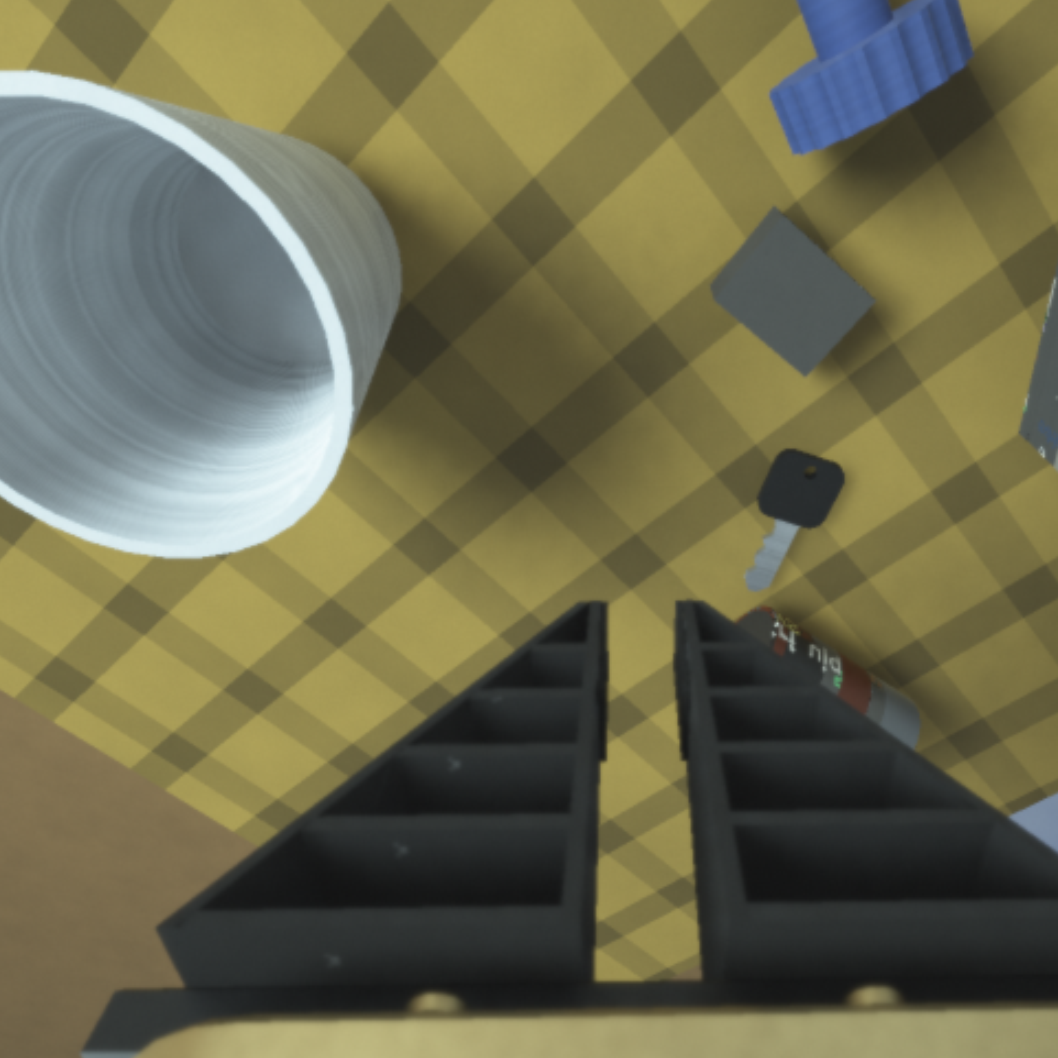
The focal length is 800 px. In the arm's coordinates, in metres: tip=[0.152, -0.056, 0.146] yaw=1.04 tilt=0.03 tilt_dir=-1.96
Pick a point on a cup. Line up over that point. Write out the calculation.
Cup: pixel (122, 304)
Spot straight below the gripper: (644, 387)
Offset right in the picture ≈ -0.118 m
Offset up in the picture ≈ 0.028 m
Picture right, in the arm's axes = (cos(yaw), sin(yaw)) = (cos(1.04), sin(1.04)) = (0.506, 0.862)
Picture up, in the arm's axes = (-sin(yaw), cos(yaw)) = (-0.862, 0.506)
Move = offset right × picture right + offset up × picture up = -0.118 × (0.506, 0.862) + 0.028 × (-0.862, 0.506) = (-0.084, -0.088) m
Target = tip + move = (0.152, -0.056) + (-0.084, -0.088) = (0.068, -0.144) m
Distance to move = √((-0.084)² + (-0.088)²) = 0.122 m
Lined up to begin with (within 0.02 m)? 0.122 ≥ 0.02, so no
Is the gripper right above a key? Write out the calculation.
Key: pixel (792, 507)
Spot straight below the gripper: (644, 387)
Offset right in the picture ≈ 0.044 m
Offset up in the picture ≈ -0.036 m
Picture right, in the arm's axes = (cos(yaw), sin(yaw)) = (cos(1.04), sin(1.04)) = (0.506, 0.862)
Picture up, in the arm's axes = (-sin(yaw), cos(yaw)) = (-0.862, 0.506)
Move = offset right × picture right + offset up × picture up = 0.044 × (0.506, 0.862) + (-0.036) × (-0.862, 0.506) = (0.053, 0.020) m
Target = tip + move = (0.152, -0.056) + (0.053, 0.020) = (0.205, -0.036) m
Distance to move = √(0.053² + 0.020²) = 0.057 m
Lined up (within 0.02 m)? 0.057 ≥ 0.02, so no
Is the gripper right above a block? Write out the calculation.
Block: pixel (790, 293)
Spot straight below the gripper: (644, 387)
Offset right in the picture ≈ 0.035 m
Offset up in the picture ≈ 0.029 m
Picture right, in the arm's axes = (cos(yaw), sin(yaw)) = (cos(1.04), sin(1.04)) = (0.506, 0.862)
Picture up, in the arm's axes = (-sin(yaw), cos(yaw)) = (-0.862, 0.506)
Move = offset right × picture right + offset up × picture up = 0.035 × (0.506, 0.862) + 0.029 × (-0.862, 0.506) = (-0.007, 0.045) m
Target = tip + move = (0.152, -0.056) + (-0.007, 0.045) = (0.145, -0.011) m
Distance to move = √((-0.007)² + 0.045²) = 0.046 m
Lined up (within 0.02 m)? 0.046 ≥ 0.02, so no
